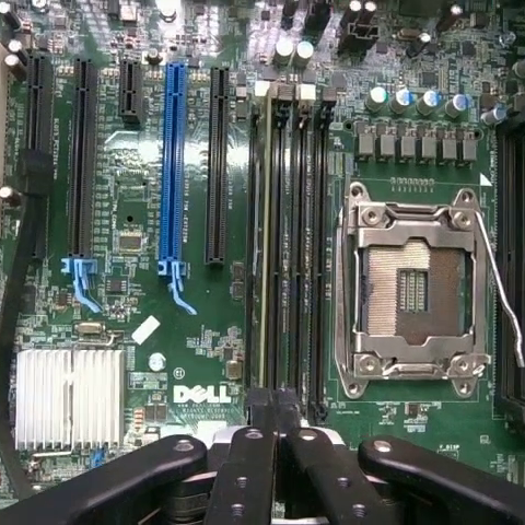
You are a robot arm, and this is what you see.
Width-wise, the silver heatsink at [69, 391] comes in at 4.5 cm.
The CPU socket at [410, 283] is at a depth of 20.7 cm.
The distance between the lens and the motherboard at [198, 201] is 20.2 cm.
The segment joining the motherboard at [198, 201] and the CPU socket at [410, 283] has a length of 10.9 cm.
